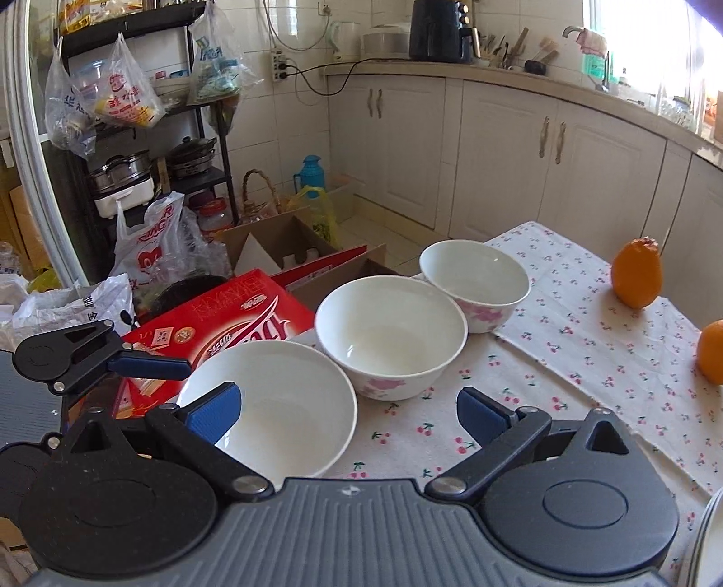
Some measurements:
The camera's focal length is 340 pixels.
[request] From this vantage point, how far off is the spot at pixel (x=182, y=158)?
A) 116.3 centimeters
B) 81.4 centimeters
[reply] A) 116.3 centimeters
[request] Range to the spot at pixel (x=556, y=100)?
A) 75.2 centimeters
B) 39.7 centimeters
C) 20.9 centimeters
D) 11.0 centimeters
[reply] A) 75.2 centimeters
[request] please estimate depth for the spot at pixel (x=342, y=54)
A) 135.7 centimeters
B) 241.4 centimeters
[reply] A) 135.7 centimeters
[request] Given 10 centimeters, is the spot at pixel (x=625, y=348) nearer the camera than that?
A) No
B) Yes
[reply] A) No
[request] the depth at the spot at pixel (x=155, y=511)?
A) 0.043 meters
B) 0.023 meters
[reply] A) 0.043 meters
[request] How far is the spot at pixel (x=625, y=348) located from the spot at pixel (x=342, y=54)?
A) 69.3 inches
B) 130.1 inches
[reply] A) 69.3 inches
